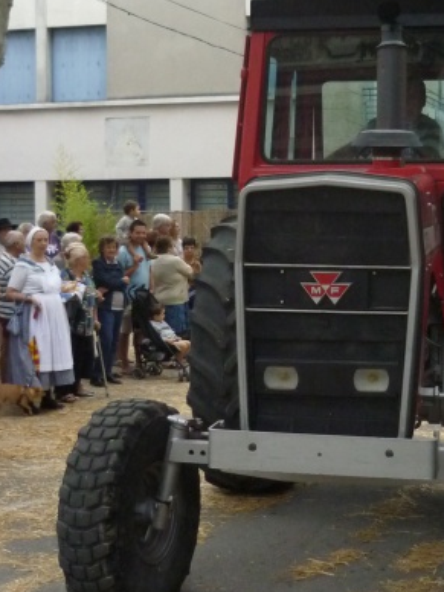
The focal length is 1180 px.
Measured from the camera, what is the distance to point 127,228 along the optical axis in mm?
13219

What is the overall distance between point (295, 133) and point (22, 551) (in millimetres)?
2380

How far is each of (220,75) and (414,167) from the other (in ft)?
64.8

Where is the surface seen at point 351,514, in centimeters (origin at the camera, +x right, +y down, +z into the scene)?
(69, 116, 628)

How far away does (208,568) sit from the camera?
5.31 m

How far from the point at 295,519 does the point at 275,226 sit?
2260 mm

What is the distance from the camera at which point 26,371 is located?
1011cm

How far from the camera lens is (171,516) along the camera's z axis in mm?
4701

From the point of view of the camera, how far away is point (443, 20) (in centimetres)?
527

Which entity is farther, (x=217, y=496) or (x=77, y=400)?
(x=77, y=400)

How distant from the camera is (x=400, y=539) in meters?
5.76

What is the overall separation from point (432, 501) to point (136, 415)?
2624mm

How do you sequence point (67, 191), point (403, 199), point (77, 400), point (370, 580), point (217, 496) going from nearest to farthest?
1. point (403, 199)
2. point (370, 580)
3. point (217, 496)
4. point (77, 400)
5. point (67, 191)

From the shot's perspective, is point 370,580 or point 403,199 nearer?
point 403,199

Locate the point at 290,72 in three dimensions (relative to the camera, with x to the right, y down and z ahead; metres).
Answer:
(0.32, -1.05, 5.49)

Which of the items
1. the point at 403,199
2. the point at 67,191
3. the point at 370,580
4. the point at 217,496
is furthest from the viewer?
the point at 67,191

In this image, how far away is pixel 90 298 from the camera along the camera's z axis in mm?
11259

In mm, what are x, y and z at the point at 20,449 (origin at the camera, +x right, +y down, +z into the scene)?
(-1411, 1075, 8496)

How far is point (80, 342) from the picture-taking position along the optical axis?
1132 centimetres

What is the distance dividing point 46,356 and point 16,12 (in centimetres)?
1736

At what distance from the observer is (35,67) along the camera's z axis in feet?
85.4

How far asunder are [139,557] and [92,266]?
786 centimetres

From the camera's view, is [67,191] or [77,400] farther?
[67,191]
